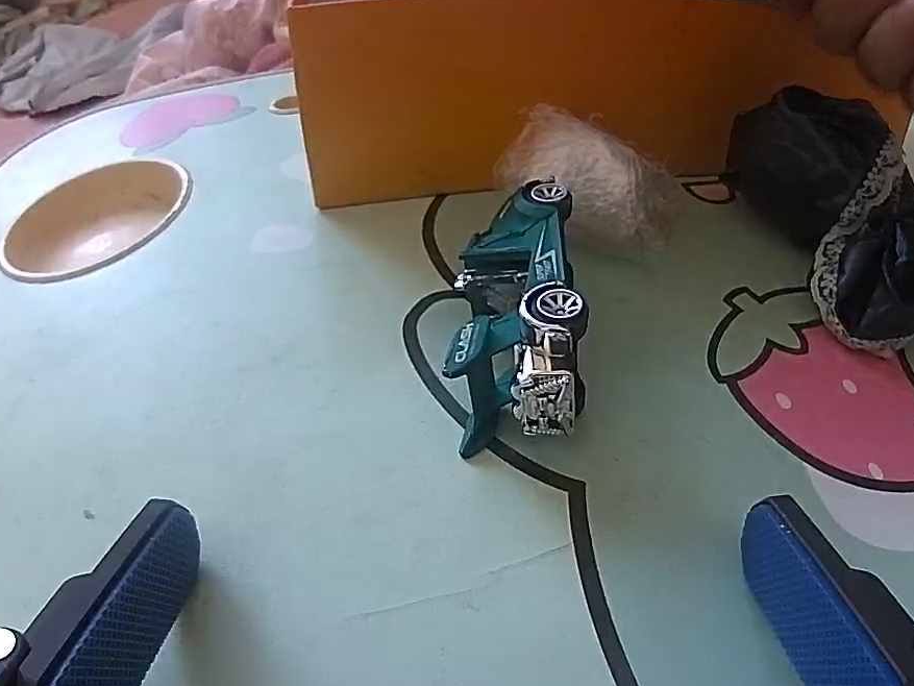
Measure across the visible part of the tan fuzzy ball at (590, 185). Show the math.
Actual size ≈ 5.0 cm
Edge pixels: (516, 137), (666, 234)
Size in pixels = √((666 − 516)² + (234 − 137)²) = 179 px
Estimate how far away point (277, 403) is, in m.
0.14
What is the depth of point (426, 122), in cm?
17.6
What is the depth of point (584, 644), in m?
0.10
